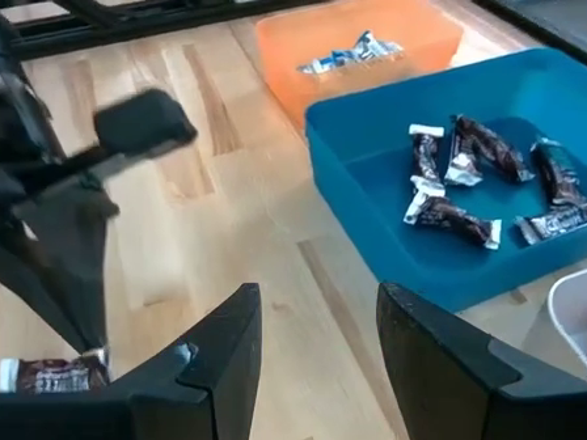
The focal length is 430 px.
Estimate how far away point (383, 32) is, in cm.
50.9
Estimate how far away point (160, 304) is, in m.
0.303
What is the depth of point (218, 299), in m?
0.305
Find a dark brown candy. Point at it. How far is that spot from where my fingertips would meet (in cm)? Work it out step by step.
Where the fingertips would meet: pixel (331, 306), depth ≈ 10.9 cm
Dark brown candy: pixel (492, 148), depth ≈ 36.6 cm
Ahead = object depth − fingertip depth = 36.6 − 10.9 = 25.7 cm
Right of the fingertips ≈ 16.3 cm
Down from the fingertips ≈ -9.1 cm
Distance = √(ahead² + right² + down²) = √(25.7² + 16.3² + (-9.1)²) = 31.8 cm
